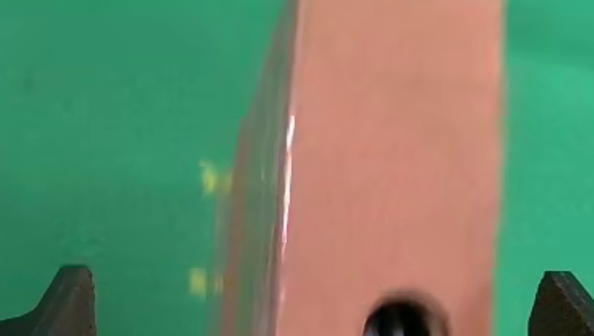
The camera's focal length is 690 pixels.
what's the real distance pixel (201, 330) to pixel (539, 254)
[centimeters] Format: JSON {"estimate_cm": 20.0}
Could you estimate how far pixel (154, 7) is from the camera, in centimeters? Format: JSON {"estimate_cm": 42.2}
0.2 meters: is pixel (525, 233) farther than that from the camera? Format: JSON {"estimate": true}
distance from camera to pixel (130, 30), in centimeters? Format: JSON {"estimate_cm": 41.7}
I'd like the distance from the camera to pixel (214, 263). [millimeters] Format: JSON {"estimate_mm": 388}
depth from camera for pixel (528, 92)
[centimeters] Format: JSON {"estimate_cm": 42.6}
